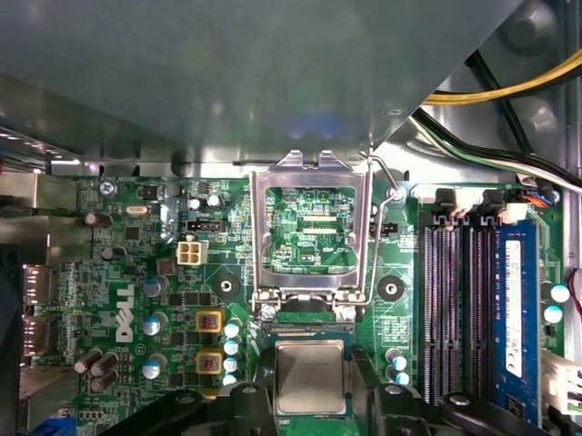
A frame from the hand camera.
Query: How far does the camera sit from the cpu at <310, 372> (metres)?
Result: 0.154 metres.
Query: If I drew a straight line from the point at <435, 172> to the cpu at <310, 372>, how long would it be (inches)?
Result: 4.3 inches.
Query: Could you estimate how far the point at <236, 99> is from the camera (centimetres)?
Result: 9.2 centimetres.
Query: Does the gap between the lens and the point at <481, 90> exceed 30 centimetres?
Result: No.
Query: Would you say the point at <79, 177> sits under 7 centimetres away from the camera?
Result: No.
